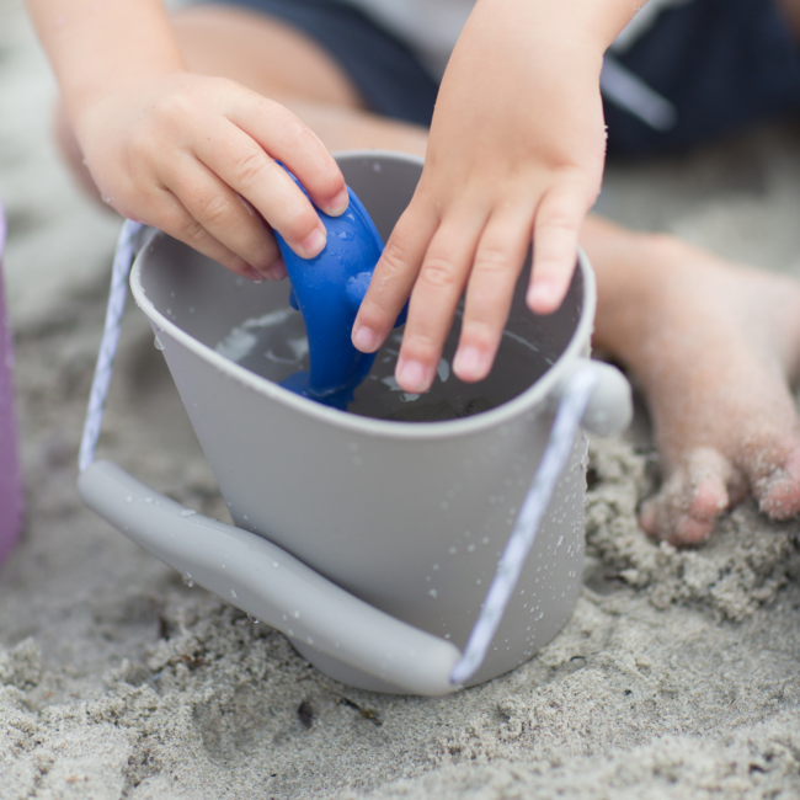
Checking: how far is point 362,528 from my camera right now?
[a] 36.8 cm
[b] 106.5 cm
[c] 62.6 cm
a
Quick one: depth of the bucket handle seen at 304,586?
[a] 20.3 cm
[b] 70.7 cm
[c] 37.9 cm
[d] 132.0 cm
c
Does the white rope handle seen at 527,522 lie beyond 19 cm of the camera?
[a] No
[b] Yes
b
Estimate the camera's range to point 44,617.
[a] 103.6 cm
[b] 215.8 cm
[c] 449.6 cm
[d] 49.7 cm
d
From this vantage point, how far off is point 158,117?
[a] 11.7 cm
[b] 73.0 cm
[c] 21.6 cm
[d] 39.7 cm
d
